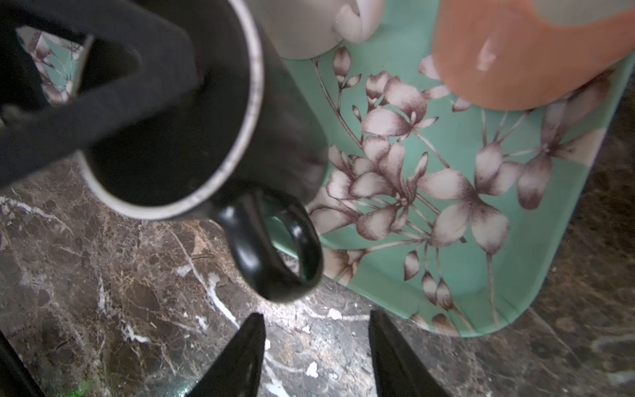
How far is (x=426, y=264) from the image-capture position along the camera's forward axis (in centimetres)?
13.8

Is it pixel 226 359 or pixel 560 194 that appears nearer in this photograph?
pixel 226 359

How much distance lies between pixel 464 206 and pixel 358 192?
0.211ft

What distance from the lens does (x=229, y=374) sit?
6.2 cm

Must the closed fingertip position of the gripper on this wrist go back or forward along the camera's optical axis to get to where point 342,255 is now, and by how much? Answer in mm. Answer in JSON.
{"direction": "forward", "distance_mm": 55}

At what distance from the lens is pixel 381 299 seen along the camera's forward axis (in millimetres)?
129

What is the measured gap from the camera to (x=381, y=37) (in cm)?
15.5

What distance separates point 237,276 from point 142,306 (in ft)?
0.32

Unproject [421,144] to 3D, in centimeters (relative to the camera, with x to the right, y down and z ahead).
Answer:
(6.8, -3.1, 14.4)

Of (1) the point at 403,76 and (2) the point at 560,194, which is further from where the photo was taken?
(1) the point at 403,76

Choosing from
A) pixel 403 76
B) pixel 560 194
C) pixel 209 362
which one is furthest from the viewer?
pixel 209 362

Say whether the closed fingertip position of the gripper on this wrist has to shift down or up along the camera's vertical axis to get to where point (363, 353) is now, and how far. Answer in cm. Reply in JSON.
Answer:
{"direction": "down", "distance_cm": 4.6}

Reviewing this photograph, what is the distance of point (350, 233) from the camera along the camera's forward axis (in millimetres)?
150

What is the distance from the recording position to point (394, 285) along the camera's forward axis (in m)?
0.14

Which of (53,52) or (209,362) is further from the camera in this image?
(53,52)

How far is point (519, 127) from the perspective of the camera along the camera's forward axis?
132mm

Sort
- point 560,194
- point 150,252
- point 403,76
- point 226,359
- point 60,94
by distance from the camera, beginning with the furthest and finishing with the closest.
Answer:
1. point 60,94
2. point 150,252
3. point 403,76
4. point 560,194
5. point 226,359

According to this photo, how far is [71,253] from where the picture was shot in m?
0.21

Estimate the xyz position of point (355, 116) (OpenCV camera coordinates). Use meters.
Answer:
(0.027, -0.052, 0.155)

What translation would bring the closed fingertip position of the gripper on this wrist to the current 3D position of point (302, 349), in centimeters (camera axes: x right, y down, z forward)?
(-1.0, 5.0, 6.2)

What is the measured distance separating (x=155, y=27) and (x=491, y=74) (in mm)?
140

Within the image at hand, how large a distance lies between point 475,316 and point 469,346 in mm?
26

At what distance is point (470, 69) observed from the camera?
11.7 centimetres

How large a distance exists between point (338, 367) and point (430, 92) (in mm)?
181

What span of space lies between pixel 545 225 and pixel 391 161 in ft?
0.28

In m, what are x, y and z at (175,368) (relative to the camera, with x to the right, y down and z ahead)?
(-0.115, 0.129, 0.178)

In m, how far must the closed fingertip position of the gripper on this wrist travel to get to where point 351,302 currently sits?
0.06
